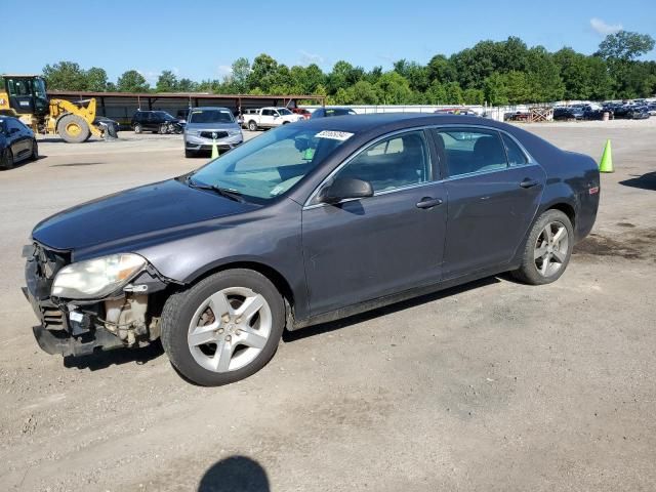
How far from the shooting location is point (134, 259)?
3.13 m

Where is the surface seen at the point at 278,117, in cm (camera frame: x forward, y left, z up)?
(4019, 362, 936)

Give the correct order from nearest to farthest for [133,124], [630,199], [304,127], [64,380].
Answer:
[64,380] → [304,127] → [630,199] → [133,124]

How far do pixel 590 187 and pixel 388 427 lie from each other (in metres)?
3.60

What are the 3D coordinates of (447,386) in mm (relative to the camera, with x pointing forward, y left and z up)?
(3449, -746, -880)

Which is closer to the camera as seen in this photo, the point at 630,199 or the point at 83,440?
the point at 83,440

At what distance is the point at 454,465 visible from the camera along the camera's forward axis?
107 inches

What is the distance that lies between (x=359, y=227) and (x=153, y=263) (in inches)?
54.5

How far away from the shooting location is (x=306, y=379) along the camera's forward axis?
3.54m

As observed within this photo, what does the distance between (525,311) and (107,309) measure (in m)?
3.29

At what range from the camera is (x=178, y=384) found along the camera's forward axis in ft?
11.4

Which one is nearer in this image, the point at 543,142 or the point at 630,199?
the point at 543,142

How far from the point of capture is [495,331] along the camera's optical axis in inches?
168

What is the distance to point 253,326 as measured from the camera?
3.56 metres

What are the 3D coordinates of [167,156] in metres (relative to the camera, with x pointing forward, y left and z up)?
(20.19, 5.86, 3.28)

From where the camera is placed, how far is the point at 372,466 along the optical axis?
8.89 ft

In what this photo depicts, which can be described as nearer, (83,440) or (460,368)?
(83,440)

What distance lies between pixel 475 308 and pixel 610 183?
899cm

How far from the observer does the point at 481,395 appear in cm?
335

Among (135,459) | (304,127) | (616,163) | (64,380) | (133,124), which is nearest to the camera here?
(135,459)

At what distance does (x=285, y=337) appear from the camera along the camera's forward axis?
4.19m

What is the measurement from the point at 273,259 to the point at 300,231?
0.87ft

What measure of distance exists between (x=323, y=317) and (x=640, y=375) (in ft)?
6.86
